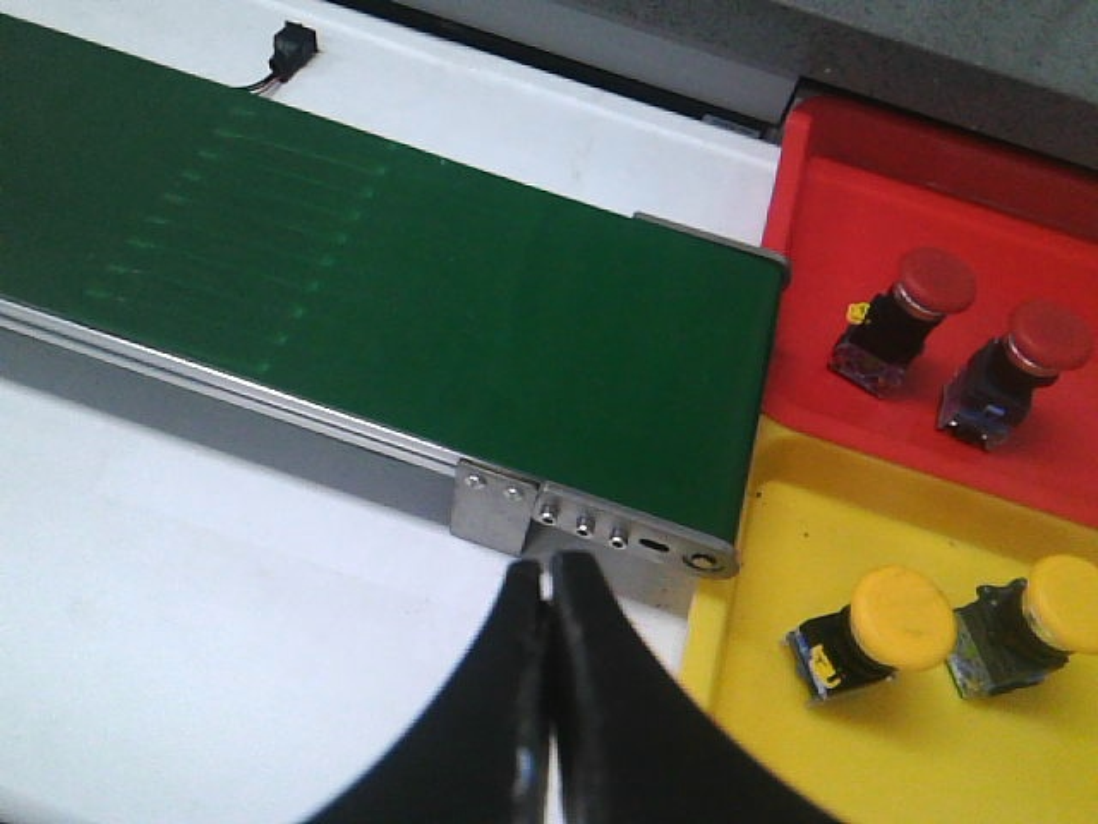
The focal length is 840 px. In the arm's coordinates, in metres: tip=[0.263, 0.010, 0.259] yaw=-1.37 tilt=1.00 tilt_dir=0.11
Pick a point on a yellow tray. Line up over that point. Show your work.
Yellow tray: pixel (858, 517)
Spot straight below the gripper: below the image
Offset right in the image ≈ 0.176 m
Offset up in the image ≈ 0.147 m
Image right, in the arm's axes = (cos(yaw), sin(yaw)) = (cos(-1.37), sin(-1.37)) = (0.199, -0.980)
Image up, in the arm's axes = (-sin(yaw), cos(yaw)) = (0.980, 0.199)
Move = offset right × image right + offset up × image up = 0.176 × (0.199, -0.980) + 0.147 × (0.980, 0.199) = (0.179, -0.143) m
New position = tip + move = (0.263, 0.010) + (0.179, -0.143) = (0.442, -0.133) m
Length of the move = √(0.179² + (-0.143)²) = 0.229 m
Lined up already (within 0.02 m)? 0.229 ≥ 0.02, so no
